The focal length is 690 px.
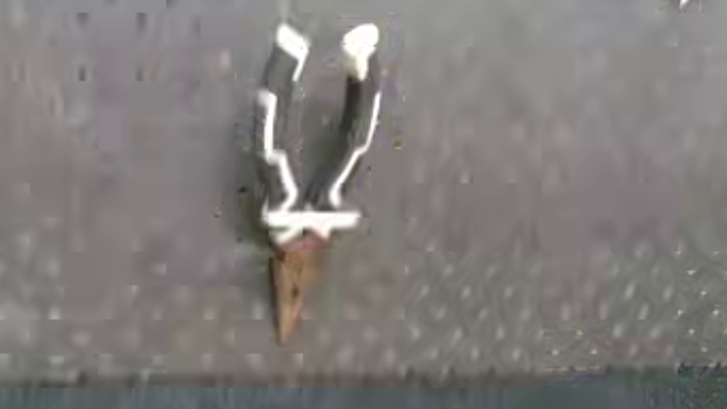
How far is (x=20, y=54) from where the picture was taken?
28.9cm

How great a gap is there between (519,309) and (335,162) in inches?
5.64

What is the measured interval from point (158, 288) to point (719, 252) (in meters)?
0.323

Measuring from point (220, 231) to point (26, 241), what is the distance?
0.095 m

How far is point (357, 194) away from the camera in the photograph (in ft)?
1.175

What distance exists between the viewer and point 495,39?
35.5cm

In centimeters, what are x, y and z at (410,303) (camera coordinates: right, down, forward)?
(2.4, 5.5, 38.7)

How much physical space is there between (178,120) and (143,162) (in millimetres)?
26

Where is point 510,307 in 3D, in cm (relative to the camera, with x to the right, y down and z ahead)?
(8.1, 5.9, 40.6)

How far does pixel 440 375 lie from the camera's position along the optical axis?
41.0 centimetres

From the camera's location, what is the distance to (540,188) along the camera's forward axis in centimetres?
38.8

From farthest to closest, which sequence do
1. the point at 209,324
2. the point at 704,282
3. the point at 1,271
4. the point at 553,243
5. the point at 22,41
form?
the point at 704,282 > the point at 553,243 > the point at 209,324 > the point at 1,271 > the point at 22,41

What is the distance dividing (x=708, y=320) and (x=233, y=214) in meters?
0.299

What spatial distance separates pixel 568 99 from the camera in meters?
0.377

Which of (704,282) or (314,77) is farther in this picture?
(704,282)

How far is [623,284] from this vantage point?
1.390 ft

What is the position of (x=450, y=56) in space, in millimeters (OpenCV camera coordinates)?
(41, -72, 351)

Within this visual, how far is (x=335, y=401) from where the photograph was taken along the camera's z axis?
1.220 ft

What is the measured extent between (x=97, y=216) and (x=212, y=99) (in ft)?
0.262

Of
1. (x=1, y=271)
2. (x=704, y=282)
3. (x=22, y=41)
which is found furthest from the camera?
(x=704, y=282)

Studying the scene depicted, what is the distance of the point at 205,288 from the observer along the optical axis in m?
0.350

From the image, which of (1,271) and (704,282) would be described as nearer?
(1,271)

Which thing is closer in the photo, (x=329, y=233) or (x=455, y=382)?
(x=329, y=233)
